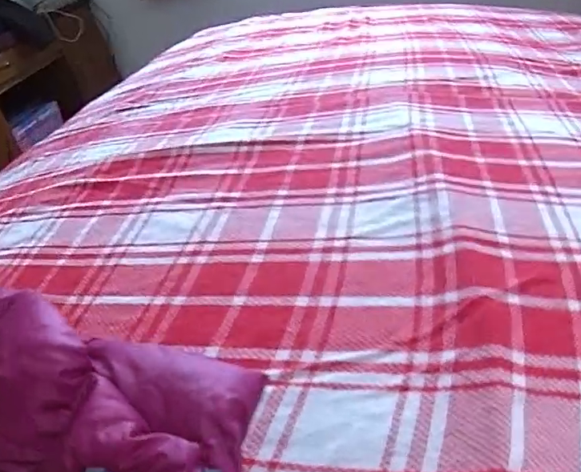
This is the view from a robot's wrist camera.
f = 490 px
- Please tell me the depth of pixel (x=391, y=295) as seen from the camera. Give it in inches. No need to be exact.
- 12 in
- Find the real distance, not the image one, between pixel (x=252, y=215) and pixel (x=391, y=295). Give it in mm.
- 144 mm
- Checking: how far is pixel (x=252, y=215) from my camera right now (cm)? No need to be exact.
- 41 cm
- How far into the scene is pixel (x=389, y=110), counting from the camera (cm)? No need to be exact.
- 54 cm
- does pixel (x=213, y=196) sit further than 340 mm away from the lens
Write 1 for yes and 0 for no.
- 1
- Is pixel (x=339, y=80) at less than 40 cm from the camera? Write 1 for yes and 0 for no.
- 0
